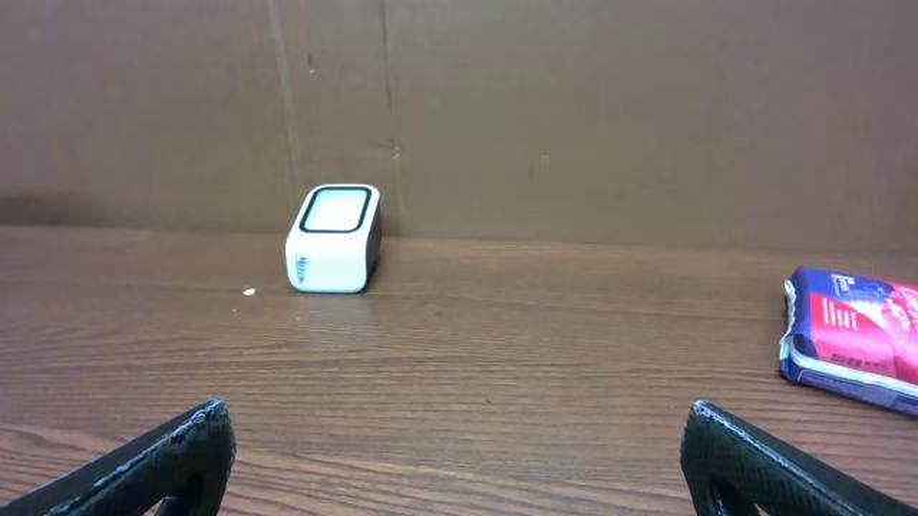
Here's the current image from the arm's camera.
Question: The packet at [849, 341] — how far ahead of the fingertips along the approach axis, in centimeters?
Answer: approx. 21.0 cm

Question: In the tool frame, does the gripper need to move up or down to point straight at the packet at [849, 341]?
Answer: down

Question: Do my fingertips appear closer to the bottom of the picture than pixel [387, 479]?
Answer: no

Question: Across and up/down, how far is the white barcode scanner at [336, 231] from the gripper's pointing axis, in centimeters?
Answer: left: 13.4 cm; down: 11.8 cm

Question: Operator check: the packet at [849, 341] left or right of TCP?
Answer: right

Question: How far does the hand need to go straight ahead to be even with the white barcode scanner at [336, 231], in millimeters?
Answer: approx. 406 mm

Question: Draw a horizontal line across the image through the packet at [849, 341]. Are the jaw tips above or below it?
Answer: below

